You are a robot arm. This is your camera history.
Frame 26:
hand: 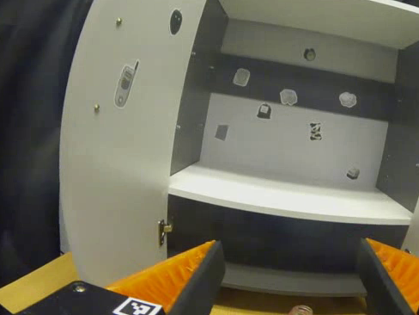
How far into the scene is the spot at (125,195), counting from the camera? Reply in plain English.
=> Looking through the camera, the spot at (125,195) is about 34.5 centimetres away.
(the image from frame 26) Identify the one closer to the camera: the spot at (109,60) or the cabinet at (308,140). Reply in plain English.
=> Depth-wise, of the spot at (109,60) and the cabinet at (308,140), the nearer is the spot at (109,60).
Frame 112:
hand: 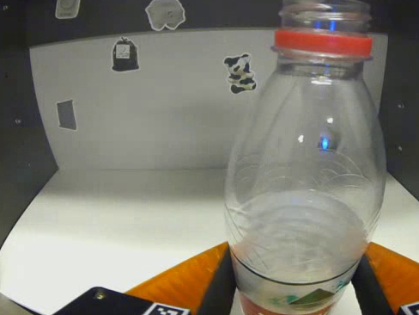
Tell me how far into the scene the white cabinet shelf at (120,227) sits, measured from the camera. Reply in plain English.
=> Seen from the camera, the white cabinet shelf at (120,227) lies at a depth of 28.8 centimetres.
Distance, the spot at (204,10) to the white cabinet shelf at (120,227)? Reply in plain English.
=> The distance from the spot at (204,10) to the white cabinet shelf at (120,227) is 28.8 centimetres.
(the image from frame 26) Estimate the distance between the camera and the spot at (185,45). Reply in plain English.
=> The distance between the lens and the spot at (185,45) is 41.1 centimetres.
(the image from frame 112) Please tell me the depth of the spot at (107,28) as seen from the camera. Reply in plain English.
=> The camera sees the spot at (107,28) at a depth of 28.6 centimetres.
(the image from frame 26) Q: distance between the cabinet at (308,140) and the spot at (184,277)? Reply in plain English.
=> Taking depth into account, the cabinet at (308,140) and the spot at (184,277) are 63.3 centimetres apart.
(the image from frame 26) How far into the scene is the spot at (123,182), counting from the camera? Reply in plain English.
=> The depth of the spot at (123,182) is 33.8 centimetres.
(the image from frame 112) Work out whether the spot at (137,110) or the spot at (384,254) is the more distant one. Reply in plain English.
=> Of the spot at (137,110) and the spot at (384,254), the camera is farther from the spot at (137,110).
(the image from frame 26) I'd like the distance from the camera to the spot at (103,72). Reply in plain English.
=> From the look of it, the spot at (103,72) is 24.7 centimetres from the camera.
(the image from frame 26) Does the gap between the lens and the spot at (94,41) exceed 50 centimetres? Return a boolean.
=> False
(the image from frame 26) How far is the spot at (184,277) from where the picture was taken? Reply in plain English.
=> From the lens, the spot at (184,277) is about 12.1 centimetres away.
